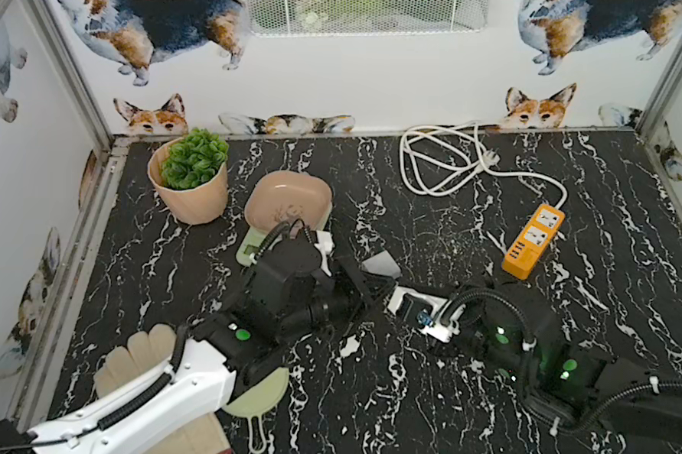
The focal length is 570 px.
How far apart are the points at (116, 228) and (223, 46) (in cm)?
40.8
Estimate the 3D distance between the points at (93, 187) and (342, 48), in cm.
60.6
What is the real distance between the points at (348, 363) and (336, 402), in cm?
6.5
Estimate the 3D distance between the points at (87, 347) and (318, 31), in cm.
64.1
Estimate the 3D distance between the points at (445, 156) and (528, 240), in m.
0.268
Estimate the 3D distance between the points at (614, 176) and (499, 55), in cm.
34.5
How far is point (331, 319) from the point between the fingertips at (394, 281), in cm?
12.9
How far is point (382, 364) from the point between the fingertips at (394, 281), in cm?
20.6
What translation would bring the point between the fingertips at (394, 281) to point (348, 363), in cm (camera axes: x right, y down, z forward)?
-6.4, 15.5, 13.7
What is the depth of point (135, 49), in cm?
110.3
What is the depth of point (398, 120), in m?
1.262
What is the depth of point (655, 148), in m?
1.269
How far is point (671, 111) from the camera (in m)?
1.206
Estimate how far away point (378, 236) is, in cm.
107.6
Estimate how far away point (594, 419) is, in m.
0.588
